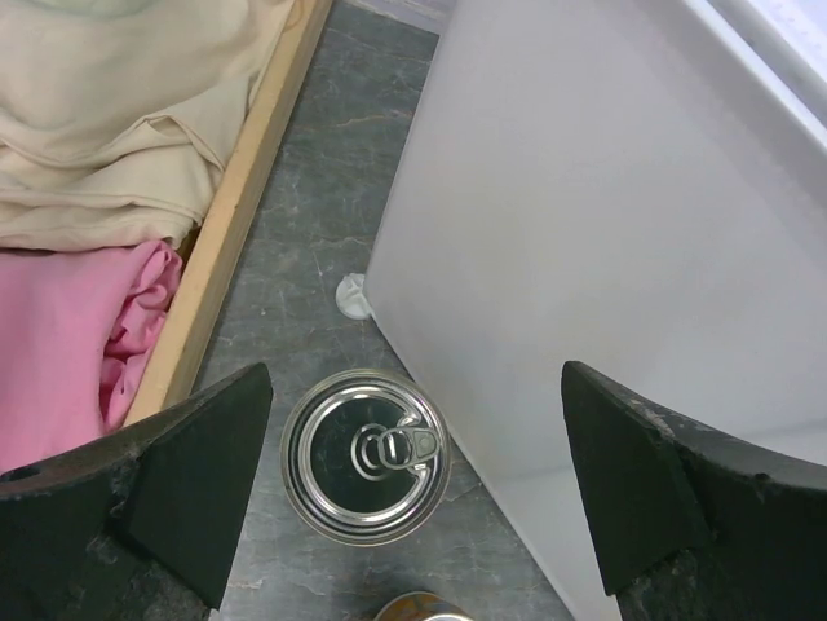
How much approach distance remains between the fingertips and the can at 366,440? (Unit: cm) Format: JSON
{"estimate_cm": 3.2}

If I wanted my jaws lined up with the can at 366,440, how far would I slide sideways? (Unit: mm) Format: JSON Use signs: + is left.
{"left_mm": 25}

